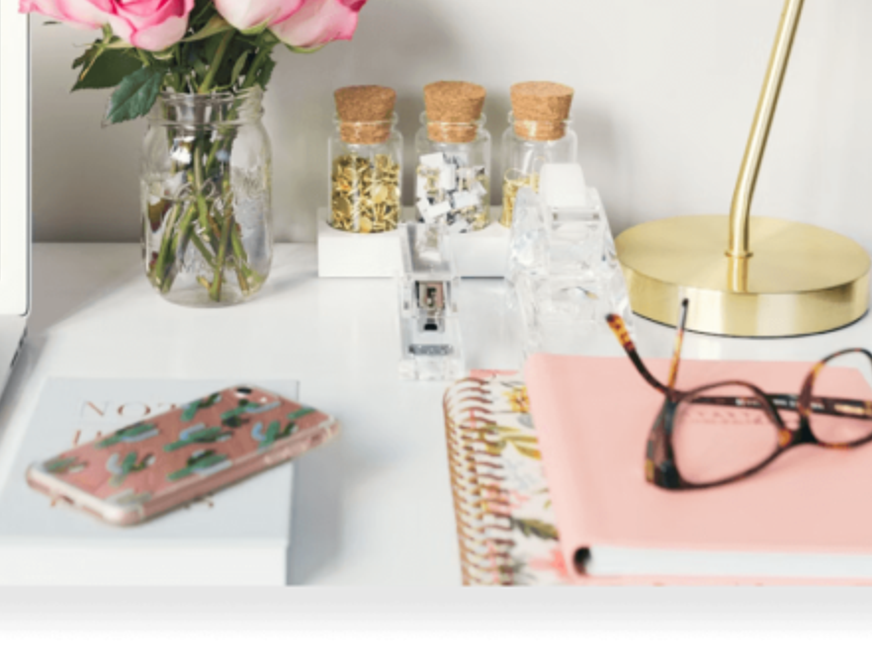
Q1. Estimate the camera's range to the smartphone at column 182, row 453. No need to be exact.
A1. 78 centimeters.

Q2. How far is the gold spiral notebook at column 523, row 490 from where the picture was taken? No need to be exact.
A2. 78 centimeters.

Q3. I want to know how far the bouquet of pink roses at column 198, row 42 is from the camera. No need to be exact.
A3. 100 centimeters.

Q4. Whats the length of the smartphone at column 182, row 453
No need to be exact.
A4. 13 centimeters.

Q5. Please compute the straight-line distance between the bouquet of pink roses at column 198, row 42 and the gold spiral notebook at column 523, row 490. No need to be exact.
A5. 34 centimeters.

